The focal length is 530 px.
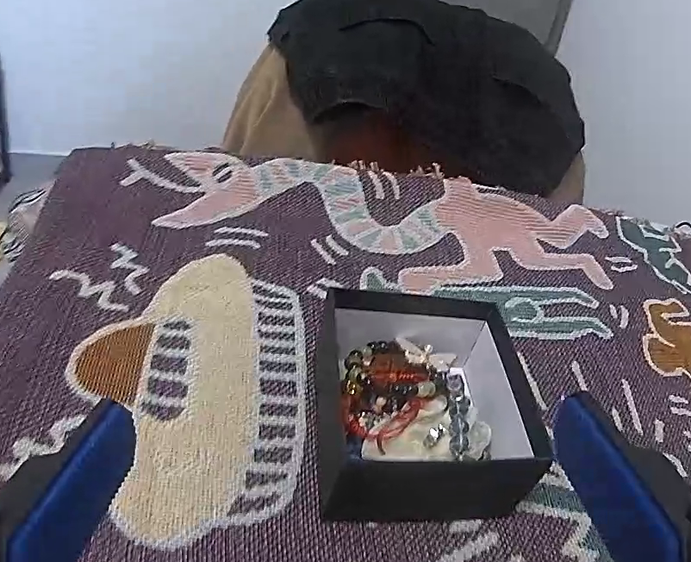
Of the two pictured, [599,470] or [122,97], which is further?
[122,97]

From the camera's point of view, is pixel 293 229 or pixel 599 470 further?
pixel 293 229

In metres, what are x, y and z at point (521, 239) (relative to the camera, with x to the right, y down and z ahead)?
(0.177, -0.040, 0.510)

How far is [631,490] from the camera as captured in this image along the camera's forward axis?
7.9 cm

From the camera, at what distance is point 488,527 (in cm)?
25.9

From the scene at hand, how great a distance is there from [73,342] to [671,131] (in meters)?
1.401

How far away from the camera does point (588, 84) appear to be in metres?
1.502

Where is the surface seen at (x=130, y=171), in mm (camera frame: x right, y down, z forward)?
(-194, -97, 442)

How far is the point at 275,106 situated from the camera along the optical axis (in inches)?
24.75

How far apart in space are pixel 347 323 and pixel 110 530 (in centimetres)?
17.7

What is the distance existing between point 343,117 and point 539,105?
0.290 metres

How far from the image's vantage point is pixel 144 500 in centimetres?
23.1

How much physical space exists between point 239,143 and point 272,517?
0.521 m

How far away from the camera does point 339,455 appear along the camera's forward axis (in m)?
0.223

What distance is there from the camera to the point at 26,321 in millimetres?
291

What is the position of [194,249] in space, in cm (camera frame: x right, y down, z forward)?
(-11.6, -2.3, 39.5)

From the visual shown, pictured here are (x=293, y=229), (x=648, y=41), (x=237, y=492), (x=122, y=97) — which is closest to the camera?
(x=237, y=492)

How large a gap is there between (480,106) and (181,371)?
1.841 ft

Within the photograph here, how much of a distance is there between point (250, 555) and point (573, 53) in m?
1.822

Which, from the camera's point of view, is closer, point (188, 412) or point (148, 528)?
point (148, 528)

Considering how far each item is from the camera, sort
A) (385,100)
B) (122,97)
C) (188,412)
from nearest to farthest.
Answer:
(188,412) → (385,100) → (122,97)

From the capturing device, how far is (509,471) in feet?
0.751

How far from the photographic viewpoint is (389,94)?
2.068 ft
